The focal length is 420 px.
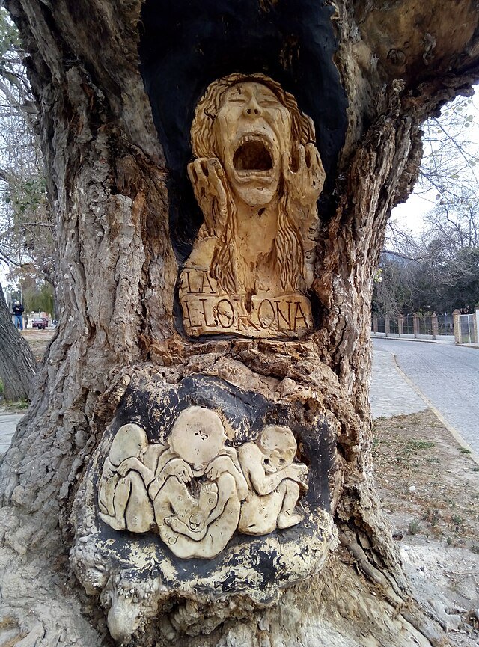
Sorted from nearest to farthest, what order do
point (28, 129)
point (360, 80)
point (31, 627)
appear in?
point (31, 627), point (360, 80), point (28, 129)

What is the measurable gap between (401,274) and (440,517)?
1234 centimetres

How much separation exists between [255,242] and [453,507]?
2.82 meters

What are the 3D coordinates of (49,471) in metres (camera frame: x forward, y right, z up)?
(1.92, -0.87, -0.68)

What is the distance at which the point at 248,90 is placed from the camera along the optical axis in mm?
2088

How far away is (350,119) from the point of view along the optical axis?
209cm

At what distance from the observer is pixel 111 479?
5.17ft

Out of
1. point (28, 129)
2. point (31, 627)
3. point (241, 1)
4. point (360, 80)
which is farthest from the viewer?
point (28, 129)

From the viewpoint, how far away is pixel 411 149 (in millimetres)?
2422

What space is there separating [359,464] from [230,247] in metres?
1.26

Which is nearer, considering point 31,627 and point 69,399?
point 31,627

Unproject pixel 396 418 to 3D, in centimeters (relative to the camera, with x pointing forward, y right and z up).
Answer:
(690, 258, -156)

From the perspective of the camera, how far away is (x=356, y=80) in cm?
203

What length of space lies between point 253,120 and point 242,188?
0.33 m

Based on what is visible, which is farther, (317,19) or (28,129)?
(28,129)

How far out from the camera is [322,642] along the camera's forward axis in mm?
1549

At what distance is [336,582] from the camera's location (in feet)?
5.91

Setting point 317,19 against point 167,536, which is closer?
point 167,536

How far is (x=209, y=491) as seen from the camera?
59.5 inches

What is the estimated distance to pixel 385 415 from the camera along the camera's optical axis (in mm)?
7176

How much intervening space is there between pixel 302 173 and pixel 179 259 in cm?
77

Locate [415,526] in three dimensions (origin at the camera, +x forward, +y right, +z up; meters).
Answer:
(3.04, 1.27, -1.47)

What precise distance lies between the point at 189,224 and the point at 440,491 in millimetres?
3302
